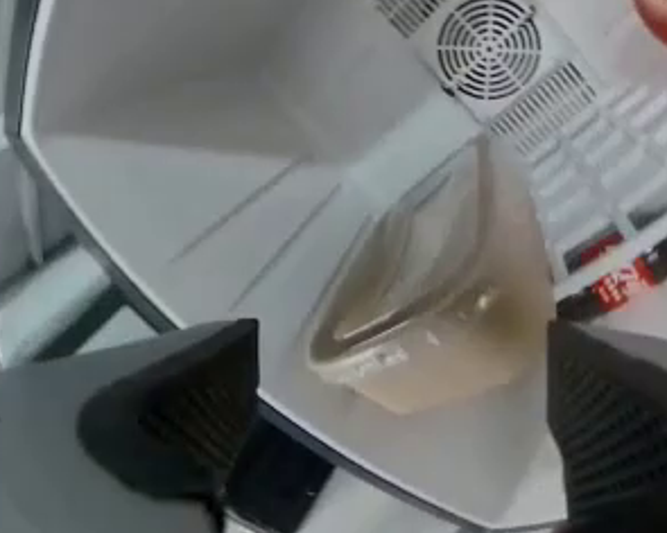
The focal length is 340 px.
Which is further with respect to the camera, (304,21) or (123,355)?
(304,21)

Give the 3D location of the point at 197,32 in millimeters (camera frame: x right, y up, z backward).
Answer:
(-96, 144, -185)

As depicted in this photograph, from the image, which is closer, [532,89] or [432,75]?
[532,89]

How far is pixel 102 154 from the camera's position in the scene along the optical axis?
17.8 centimetres

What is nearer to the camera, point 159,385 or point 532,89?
point 159,385

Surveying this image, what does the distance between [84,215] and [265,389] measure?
13.1cm

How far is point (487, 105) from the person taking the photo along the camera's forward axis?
228 millimetres

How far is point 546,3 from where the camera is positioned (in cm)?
16.4

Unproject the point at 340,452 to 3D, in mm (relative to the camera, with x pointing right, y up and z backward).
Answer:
(1, -109, -201)

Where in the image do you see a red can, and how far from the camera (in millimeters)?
(611,292), 236 millimeters

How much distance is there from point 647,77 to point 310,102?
278 millimetres

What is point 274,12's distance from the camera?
224 millimetres

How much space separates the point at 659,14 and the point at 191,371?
22.3 cm

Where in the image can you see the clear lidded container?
(423, 301)

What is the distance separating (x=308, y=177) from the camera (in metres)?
0.287

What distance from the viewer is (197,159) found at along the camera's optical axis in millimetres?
221

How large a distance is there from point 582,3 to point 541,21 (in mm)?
35

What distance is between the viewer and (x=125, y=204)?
0.591 ft

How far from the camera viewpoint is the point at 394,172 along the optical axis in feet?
0.994
